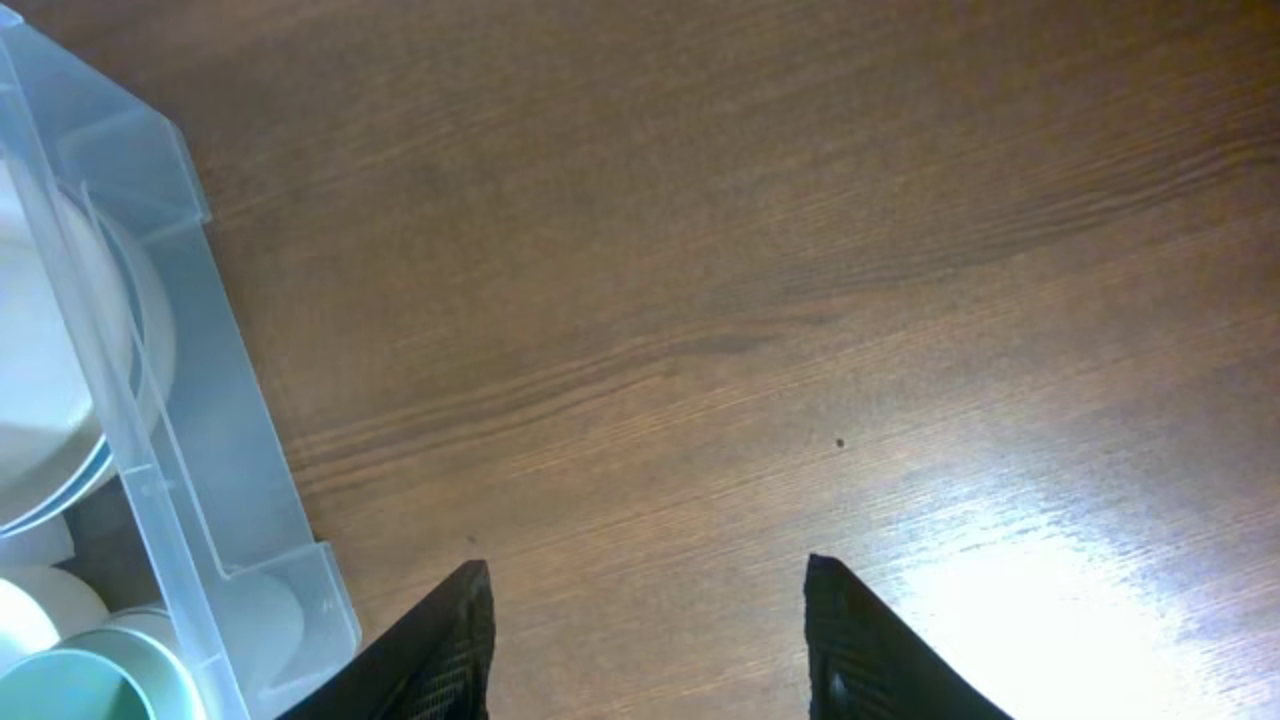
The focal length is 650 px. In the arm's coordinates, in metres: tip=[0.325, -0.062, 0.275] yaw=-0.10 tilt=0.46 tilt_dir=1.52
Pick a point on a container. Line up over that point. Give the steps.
Container: pixel (95, 159)
Where the gripper would land: (648, 432)
Offset right in the image ~ -0.290 m
Offset up in the image ~ 0.144 m
Image right, in the arm's axes = (cos(yaw), sin(yaw)) = (cos(-0.10), sin(-0.10)) = (0.995, -0.100)
Image up, in the arm's axes = (-sin(yaw), cos(yaw)) = (0.100, 0.995)
Move = offset right * image right + offset up * image up = -0.290 * (0.995, -0.100) + 0.144 * (0.100, 0.995) = (-0.274, 0.172) m
New position = tip + move = (0.325, -0.062) + (-0.274, 0.172) = (0.051, 0.110) m
Length of the move = sqrt((-0.274)**2 + 0.172**2) = 0.324 m
Lined up before moving (within 0.02 m)? 0.324 >= 0.02, so no
